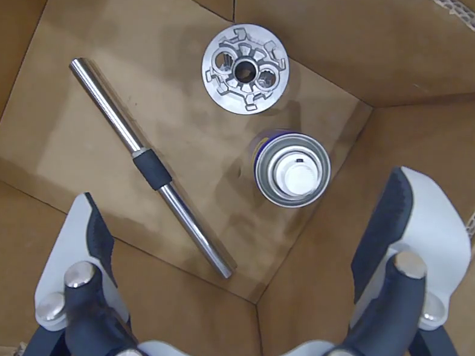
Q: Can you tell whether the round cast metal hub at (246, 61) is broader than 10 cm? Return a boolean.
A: false
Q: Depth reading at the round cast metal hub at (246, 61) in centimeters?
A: 20.0 cm
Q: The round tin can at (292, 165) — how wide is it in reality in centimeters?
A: 4.5 cm
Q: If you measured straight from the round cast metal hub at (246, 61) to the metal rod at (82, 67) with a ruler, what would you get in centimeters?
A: 13.8 cm
